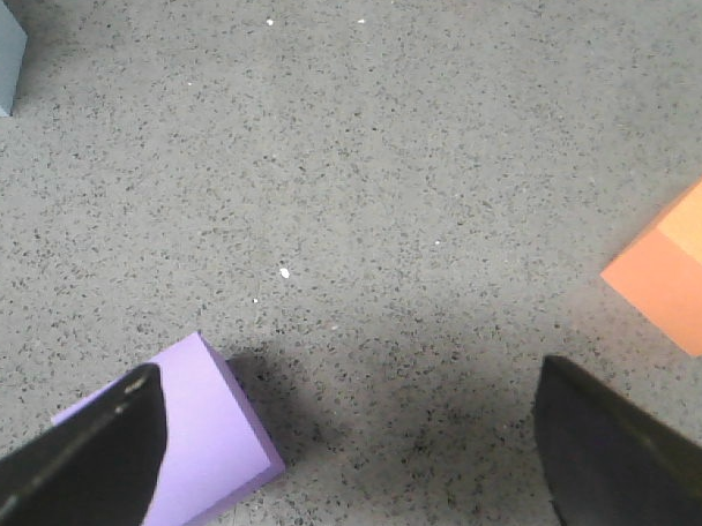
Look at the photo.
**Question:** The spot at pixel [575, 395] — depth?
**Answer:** Roughly 10.0 centimetres.

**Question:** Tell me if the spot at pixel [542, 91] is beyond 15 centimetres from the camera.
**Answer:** Yes.

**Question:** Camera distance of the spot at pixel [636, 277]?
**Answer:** Roughly 27.7 centimetres.

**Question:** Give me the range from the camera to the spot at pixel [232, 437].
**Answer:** Roughly 21.2 centimetres.

